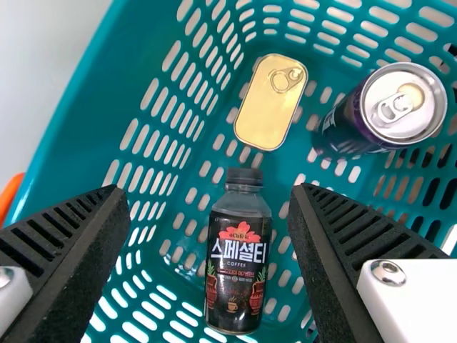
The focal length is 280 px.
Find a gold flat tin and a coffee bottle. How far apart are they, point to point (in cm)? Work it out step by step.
Gold flat tin: pixel (270, 102), depth ≈ 29.4 cm
Coffee bottle: pixel (238, 268), depth ≈ 26.6 cm
Difference across the image ≈ 16.9 cm
Depth difference = 29.4 - 26.6 = 2.8 cm
Straight-line distance = √(difference across the image² + depth difference²) = √(16.9² + 2.8²) = 17.1 cm
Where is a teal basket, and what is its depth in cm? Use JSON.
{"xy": [143, 53], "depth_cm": 17.9}
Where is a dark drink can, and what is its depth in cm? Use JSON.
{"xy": [385, 115], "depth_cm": 18.4}
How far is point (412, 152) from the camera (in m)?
0.27
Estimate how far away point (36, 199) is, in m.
0.15
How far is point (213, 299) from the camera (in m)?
0.27
